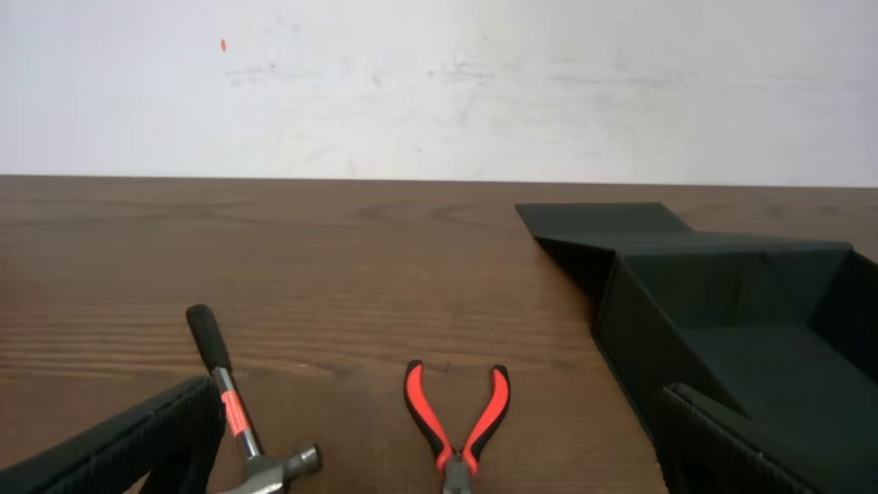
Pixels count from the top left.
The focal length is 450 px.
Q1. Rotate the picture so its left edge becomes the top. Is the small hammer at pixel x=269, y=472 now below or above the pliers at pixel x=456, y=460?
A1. Above.

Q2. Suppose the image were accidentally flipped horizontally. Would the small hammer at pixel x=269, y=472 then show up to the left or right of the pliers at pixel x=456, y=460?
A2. Right.

